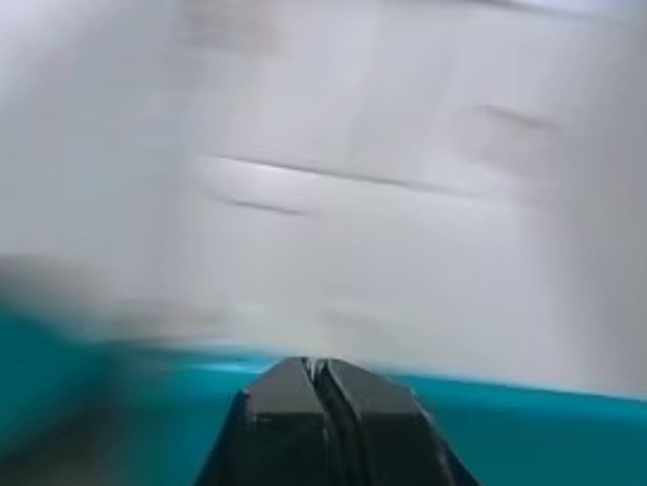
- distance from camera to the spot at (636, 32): 31.0 cm
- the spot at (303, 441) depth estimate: 7.3 cm
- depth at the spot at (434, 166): 33.3 cm
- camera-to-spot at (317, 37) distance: 30.1 cm
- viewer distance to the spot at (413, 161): 33.1 cm
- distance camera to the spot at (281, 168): 32.6 cm
